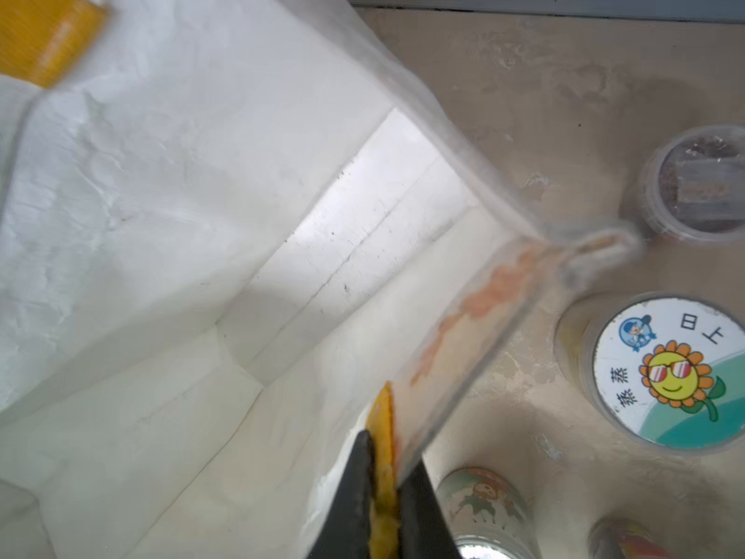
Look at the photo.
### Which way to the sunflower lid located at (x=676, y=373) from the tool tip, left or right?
right

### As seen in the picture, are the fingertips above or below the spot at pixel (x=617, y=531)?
above

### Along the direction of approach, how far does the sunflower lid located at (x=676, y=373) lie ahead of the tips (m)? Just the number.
0.069

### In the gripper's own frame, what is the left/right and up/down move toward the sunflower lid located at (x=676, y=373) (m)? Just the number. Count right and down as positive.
[0.159, 0.032]

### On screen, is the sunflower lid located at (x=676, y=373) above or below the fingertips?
above

